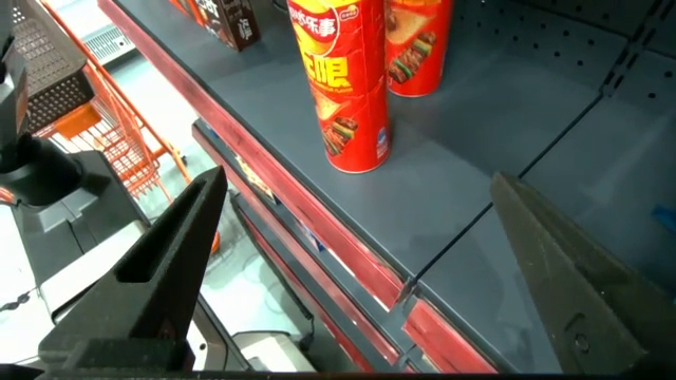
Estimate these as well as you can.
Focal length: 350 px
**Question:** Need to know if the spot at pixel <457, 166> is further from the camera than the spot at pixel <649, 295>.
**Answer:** yes

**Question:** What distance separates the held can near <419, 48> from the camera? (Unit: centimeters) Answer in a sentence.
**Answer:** In camera coordinates, the held can near <419, 48> has a depth of 34.8 centimeters.

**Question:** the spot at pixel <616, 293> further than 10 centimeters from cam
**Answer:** no

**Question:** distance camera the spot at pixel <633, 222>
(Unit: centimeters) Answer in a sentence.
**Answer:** From where the picture was taken, the spot at pixel <633, 222> is about 28.3 centimeters away.

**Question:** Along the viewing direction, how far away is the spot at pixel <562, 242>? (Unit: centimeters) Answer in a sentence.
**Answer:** From the lens, the spot at pixel <562, 242> is about 8.4 centimeters away.

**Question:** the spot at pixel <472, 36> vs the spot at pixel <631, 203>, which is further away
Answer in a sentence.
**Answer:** Between the spot at pixel <472, 36> and the spot at pixel <631, 203>, the object deeper in the scene is the spot at pixel <472, 36>.

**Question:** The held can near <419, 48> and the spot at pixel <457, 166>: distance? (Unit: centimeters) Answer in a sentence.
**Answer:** The spot at pixel <457, 166> lies at a distance from the held can near <419, 48> of about 12.5 centimeters.

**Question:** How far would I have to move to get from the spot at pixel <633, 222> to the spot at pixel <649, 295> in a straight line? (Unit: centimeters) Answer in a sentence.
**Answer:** The segment joining the spot at pixel <633, 222> and the spot at pixel <649, 295> has a length of 27.7 centimeters.

